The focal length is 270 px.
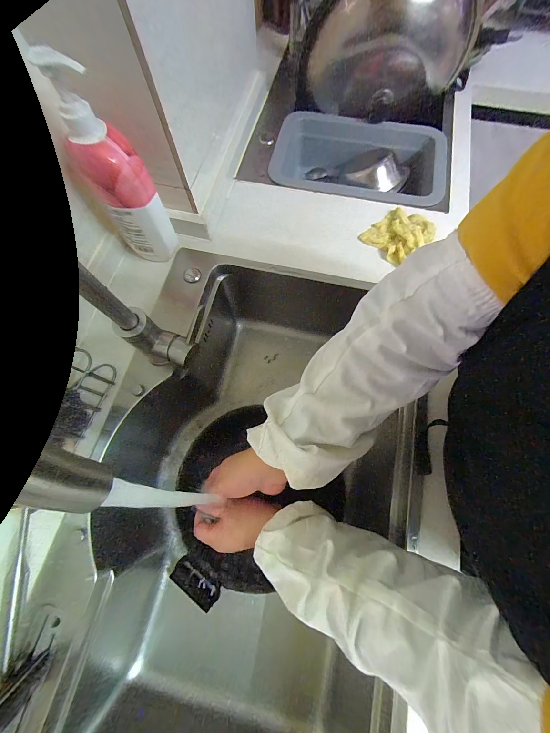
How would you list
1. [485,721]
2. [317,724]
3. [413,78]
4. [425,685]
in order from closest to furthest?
[485,721] → [425,685] → [317,724] → [413,78]

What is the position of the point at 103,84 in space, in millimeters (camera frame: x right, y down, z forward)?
(-224, -368, 353)

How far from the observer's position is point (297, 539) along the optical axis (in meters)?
0.295

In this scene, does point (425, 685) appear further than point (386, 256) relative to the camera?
No

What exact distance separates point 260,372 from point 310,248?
0.972 feet

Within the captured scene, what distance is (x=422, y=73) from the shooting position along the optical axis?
606mm

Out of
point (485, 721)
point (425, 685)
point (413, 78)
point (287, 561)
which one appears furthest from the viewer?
point (413, 78)

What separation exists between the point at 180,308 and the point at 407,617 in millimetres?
558

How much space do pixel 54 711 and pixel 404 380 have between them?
0.611 meters

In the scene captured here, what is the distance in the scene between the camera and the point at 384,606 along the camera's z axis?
0.756ft

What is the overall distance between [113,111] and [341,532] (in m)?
0.622

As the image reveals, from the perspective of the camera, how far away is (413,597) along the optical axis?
230mm

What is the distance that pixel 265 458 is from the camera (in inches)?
11.32

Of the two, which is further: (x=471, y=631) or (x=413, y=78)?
(x=413, y=78)

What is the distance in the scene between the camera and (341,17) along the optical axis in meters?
0.500

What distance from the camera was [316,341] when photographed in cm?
66.4

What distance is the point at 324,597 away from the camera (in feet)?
0.841

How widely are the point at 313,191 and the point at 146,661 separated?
935 mm

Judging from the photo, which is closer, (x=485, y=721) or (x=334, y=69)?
(x=485, y=721)

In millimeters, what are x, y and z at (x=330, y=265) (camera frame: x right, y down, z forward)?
(103, -190, 508)

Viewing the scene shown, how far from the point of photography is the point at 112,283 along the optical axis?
1.633ft

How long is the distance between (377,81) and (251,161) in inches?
13.95

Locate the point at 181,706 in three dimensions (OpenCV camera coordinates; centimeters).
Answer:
(-15.1, 54.8, 43.6)
